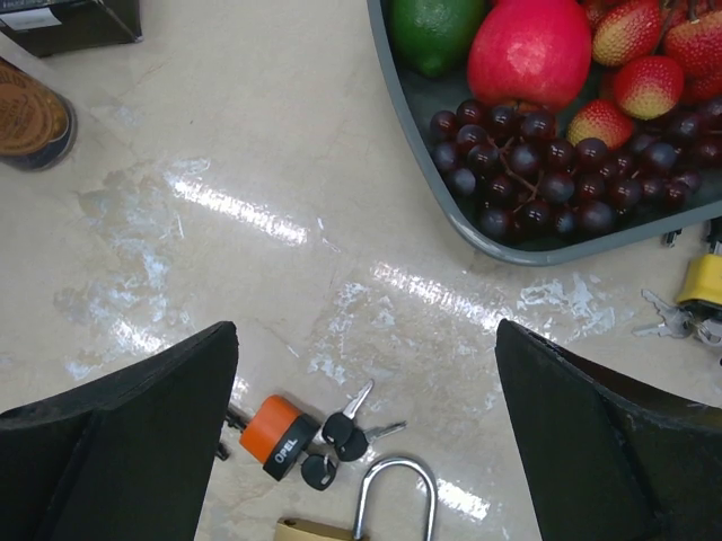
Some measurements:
the fruit tray at pixel 542,257 depth estimate	261 millimeters
yellow lock (x, y)	705,281
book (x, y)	no book visible
orange padlock visible	YES
